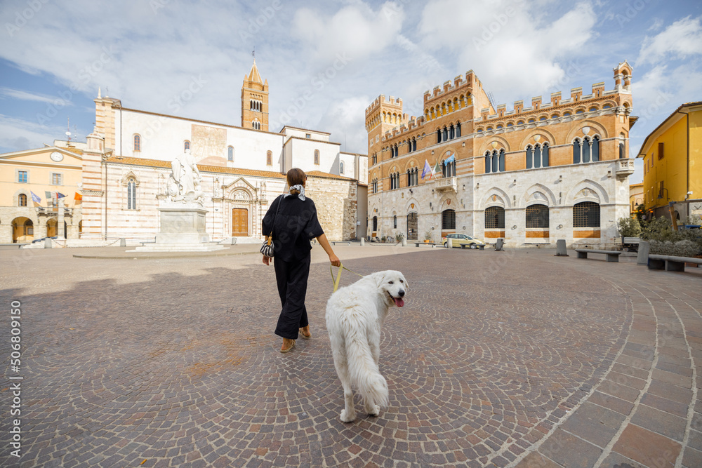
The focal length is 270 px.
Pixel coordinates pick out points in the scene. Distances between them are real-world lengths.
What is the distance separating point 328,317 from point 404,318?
288 centimetres

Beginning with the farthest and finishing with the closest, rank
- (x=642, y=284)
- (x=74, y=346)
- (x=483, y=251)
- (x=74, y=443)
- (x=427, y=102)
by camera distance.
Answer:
(x=427, y=102)
(x=483, y=251)
(x=642, y=284)
(x=74, y=346)
(x=74, y=443)

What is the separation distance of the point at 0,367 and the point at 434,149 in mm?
33586

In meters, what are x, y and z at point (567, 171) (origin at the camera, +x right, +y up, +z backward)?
(19.27, 5.56, -24.23)

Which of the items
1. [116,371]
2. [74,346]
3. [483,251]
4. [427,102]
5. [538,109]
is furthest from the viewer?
[427,102]

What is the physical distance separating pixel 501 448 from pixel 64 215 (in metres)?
54.0

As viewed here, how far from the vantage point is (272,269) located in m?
10.3

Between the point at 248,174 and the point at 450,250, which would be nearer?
the point at 450,250

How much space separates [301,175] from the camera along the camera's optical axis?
3.68m

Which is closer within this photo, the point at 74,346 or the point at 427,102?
the point at 74,346

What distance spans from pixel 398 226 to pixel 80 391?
3435 cm

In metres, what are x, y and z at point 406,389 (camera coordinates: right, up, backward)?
(0.57, -1.58, -2.77)

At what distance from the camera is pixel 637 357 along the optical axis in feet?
11.0

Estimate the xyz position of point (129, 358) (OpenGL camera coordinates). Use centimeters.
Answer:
(-271, -152, -334)

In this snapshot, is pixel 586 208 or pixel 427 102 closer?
pixel 586 208

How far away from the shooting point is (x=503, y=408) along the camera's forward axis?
2479 mm

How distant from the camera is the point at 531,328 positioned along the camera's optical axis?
4410 millimetres

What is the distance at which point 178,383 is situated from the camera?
284 cm

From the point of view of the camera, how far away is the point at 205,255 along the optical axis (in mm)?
14844

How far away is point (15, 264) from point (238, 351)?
52.0 feet

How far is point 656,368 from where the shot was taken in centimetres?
308

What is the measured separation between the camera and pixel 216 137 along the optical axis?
3559 cm

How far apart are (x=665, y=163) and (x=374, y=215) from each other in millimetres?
28942
